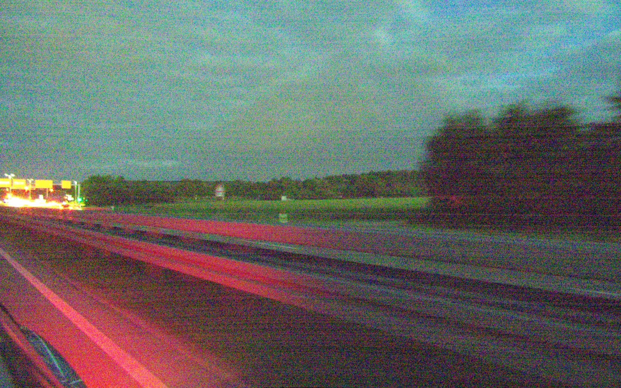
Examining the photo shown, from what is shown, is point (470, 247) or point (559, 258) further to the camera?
point (470, 247)

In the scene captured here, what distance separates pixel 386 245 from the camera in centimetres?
1407

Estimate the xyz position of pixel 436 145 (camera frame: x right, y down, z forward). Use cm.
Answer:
(799, -285, 1974)

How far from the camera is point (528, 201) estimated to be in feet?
54.8

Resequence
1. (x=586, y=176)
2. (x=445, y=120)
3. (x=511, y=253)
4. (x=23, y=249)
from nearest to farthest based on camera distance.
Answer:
(x=23, y=249) < (x=511, y=253) < (x=586, y=176) < (x=445, y=120)

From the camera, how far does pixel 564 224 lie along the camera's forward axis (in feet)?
52.9

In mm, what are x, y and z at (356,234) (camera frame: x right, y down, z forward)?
(2750, 2197, 17485)

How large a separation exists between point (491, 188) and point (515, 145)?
120 inches

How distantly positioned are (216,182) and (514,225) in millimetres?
20396

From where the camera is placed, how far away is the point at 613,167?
14835 millimetres

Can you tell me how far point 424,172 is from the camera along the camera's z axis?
21298mm

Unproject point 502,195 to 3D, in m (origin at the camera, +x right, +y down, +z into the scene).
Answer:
(10.52, 0.12, 17.27)

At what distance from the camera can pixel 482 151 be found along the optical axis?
17074mm

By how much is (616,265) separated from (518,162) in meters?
8.10

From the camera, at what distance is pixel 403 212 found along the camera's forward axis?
28973 mm

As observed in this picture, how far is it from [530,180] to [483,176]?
2.15m

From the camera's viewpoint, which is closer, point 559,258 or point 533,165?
point 559,258

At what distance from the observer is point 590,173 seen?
15.3 meters

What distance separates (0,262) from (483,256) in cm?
1375

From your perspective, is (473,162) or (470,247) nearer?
(470,247)

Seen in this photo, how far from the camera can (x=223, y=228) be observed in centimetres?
2307

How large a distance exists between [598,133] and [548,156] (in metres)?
2.66

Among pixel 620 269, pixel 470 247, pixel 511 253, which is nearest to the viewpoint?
pixel 620 269
